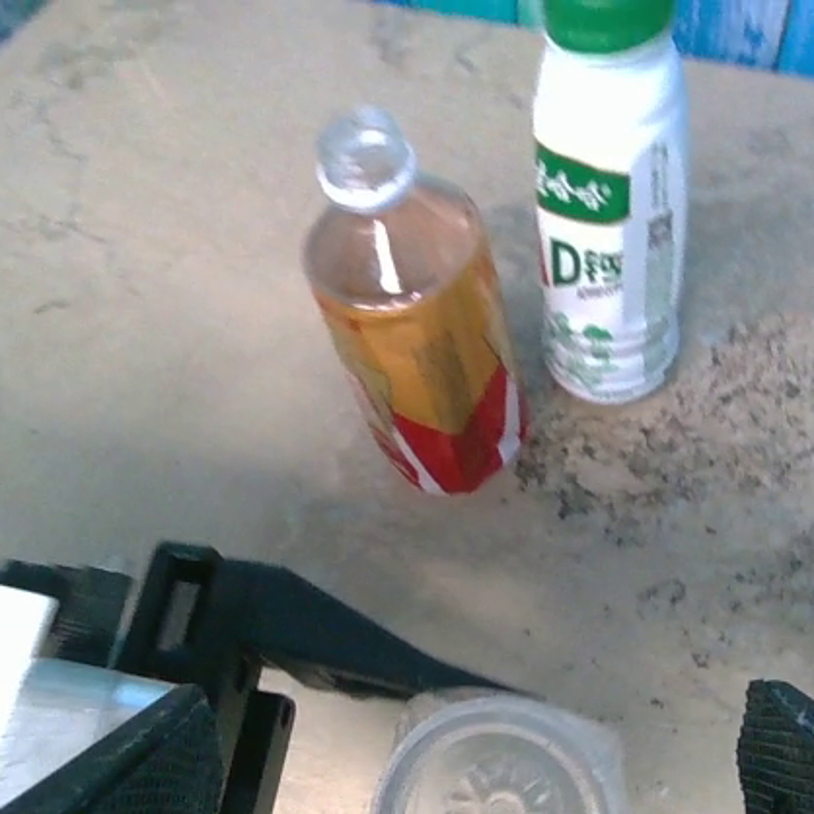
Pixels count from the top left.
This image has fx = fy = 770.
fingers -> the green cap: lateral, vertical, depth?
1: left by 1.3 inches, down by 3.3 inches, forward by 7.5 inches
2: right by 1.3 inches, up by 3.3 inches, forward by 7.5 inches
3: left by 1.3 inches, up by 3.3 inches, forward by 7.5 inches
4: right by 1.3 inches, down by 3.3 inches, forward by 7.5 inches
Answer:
2
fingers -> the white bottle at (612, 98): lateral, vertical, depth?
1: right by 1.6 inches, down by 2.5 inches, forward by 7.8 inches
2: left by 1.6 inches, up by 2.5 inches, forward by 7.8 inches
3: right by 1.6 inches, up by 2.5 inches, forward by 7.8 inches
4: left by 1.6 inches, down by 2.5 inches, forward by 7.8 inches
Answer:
3
